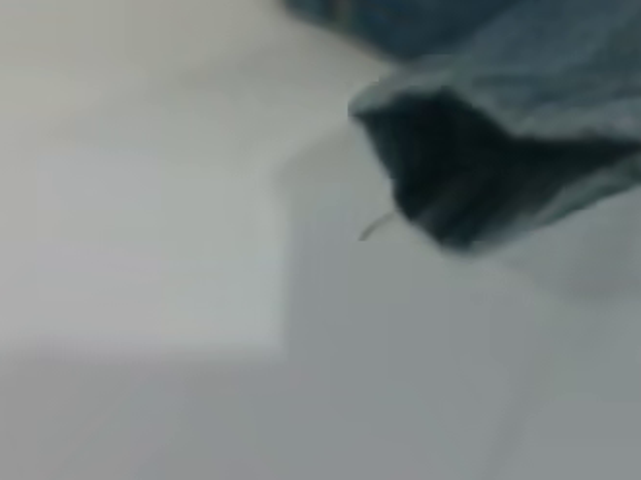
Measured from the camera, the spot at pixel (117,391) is 29 centimetres away.
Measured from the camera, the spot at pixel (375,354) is 31 centimetres away.
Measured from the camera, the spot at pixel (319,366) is 30 centimetres away.
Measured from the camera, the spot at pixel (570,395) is 31 centimetres away.
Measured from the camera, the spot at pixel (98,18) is 31 centimetres away.
